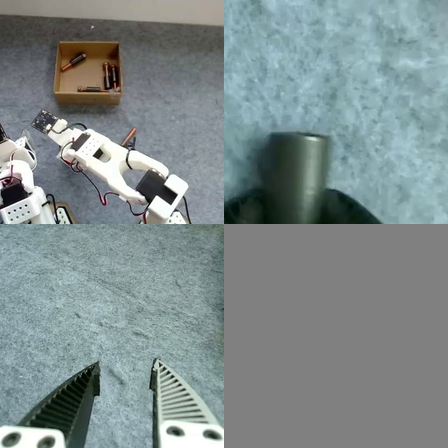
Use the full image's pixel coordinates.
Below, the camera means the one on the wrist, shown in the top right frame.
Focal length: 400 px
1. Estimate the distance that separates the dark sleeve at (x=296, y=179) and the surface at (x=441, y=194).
47 millimetres
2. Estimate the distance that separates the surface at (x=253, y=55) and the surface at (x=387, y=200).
60 millimetres
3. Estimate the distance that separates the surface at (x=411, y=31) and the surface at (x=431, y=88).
18 millimetres
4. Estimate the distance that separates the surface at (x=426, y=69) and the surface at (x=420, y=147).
24 millimetres
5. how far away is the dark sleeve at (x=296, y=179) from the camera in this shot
106 millimetres
